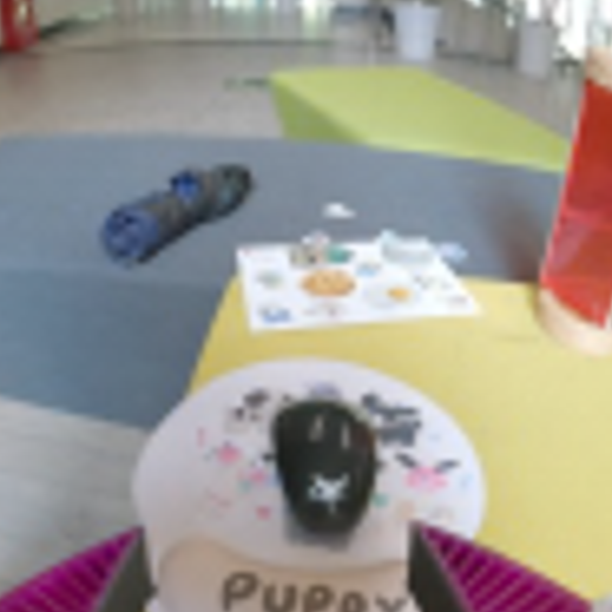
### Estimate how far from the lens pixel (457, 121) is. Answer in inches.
45 inches

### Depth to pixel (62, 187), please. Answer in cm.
84 centimeters

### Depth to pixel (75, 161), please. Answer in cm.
94 centimeters

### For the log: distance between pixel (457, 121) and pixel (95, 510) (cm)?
101 centimeters

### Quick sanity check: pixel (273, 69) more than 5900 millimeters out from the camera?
no

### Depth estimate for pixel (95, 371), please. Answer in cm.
82 centimeters

